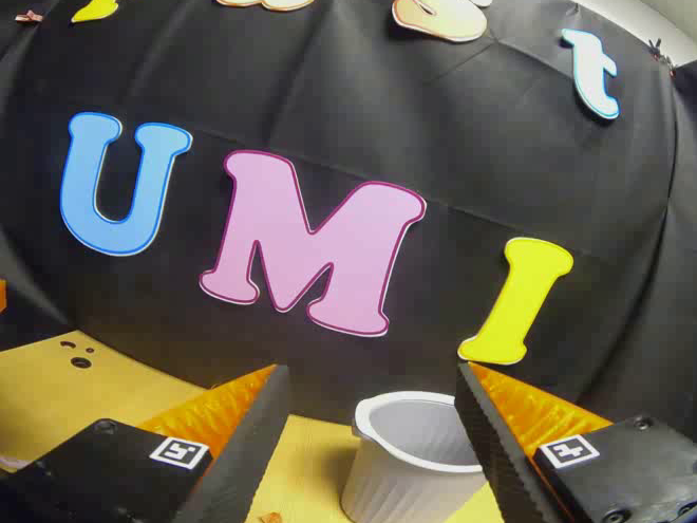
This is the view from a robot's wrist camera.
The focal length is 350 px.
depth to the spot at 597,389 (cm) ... 65.2
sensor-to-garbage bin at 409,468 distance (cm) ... 31.3
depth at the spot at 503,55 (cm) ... 51.1
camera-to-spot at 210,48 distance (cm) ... 52.8
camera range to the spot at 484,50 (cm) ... 51.1
